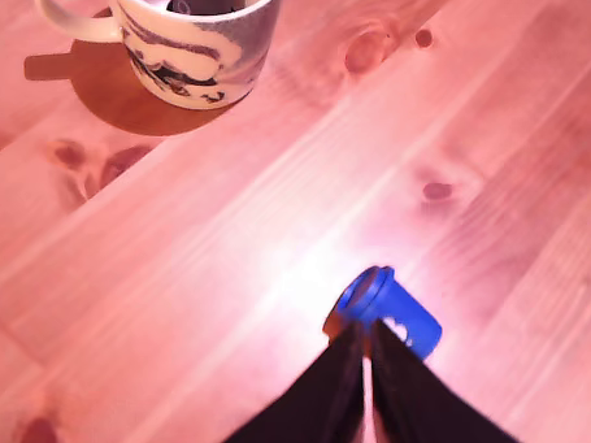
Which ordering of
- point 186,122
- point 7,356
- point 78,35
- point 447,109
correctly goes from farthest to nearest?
point 447,109 > point 186,122 > point 78,35 > point 7,356

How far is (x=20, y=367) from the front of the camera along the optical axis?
0.26m

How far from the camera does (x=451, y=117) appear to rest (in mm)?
336

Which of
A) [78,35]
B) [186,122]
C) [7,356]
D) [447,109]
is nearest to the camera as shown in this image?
[7,356]

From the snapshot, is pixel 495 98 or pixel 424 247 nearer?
pixel 424 247

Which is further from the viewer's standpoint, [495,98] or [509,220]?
[495,98]

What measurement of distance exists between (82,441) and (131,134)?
145mm

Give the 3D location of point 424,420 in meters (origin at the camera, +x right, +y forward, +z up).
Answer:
(0.018, 0.084, -0.028)

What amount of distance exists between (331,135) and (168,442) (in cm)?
17.2

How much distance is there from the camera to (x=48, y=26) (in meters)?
0.32

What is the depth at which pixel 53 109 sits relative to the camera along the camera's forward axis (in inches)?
11.97

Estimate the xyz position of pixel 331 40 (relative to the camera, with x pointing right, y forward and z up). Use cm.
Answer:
(2.1, 34.3, 10.7)

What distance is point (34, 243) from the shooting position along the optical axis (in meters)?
0.28

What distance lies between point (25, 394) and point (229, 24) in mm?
177

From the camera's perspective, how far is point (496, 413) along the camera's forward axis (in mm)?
282

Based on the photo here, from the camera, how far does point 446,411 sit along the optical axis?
0.281 ft

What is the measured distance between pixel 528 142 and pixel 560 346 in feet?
0.39

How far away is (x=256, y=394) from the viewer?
10.64 inches

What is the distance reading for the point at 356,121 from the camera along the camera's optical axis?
0.33m

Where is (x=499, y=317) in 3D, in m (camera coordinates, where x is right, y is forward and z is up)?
(0.106, 0.298, -0.050)

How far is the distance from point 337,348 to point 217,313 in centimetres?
17.5

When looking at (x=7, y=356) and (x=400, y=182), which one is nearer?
(x=7, y=356)

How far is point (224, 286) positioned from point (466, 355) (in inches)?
4.92
